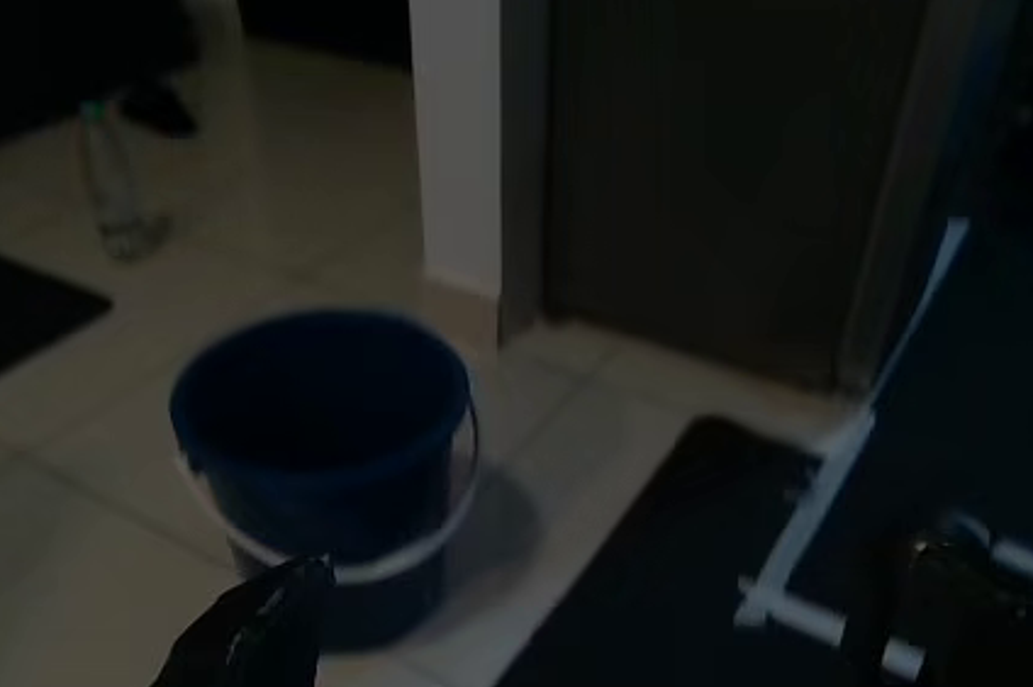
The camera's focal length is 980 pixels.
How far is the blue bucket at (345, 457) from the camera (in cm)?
93.6
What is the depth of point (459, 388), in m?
0.85
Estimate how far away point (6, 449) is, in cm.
114.5
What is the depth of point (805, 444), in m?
1.17
